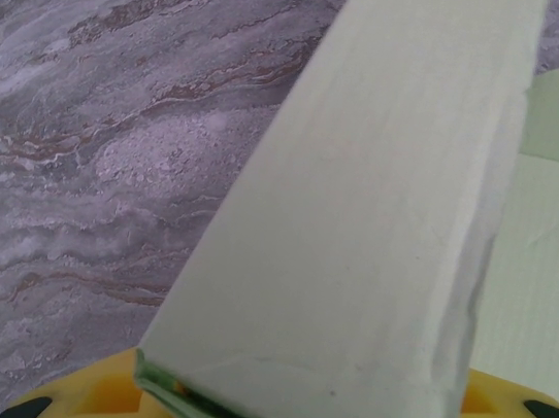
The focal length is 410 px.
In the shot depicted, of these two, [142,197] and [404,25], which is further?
[142,197]

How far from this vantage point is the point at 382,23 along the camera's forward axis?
0.253ft

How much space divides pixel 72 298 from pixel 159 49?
156 mm

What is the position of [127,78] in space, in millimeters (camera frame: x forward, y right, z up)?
(235, -89, 76)

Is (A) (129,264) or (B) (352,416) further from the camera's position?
(A) (129,264)

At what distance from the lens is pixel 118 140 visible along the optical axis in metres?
0.211

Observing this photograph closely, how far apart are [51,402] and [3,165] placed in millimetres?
192

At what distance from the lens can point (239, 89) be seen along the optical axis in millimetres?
220

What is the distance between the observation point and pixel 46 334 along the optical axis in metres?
0.162

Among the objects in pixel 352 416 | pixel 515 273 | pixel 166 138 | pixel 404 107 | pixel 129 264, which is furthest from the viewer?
pixel 166 138

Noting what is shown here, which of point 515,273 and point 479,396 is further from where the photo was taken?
point 515,273

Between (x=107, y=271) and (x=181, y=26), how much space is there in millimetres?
166

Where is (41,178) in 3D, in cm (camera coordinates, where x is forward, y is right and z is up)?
(20.4, -12.0, 1.5)

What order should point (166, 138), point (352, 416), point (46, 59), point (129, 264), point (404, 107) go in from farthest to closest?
point (46, 59), point (166, 138), point (129, 264), point (404, 107), point (352, 416)

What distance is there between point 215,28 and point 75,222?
0.476 ft

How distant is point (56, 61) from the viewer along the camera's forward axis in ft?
0.827

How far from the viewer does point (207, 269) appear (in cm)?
5.5

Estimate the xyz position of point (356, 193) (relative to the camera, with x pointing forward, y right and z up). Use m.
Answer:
(0.058, 0.011, 0.002)

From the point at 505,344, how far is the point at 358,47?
120 mm

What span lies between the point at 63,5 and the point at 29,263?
0.203m

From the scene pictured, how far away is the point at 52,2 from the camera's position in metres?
0.287

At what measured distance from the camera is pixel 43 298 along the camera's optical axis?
17.0 cm

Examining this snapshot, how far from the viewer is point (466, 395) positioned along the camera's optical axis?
0.063 meters
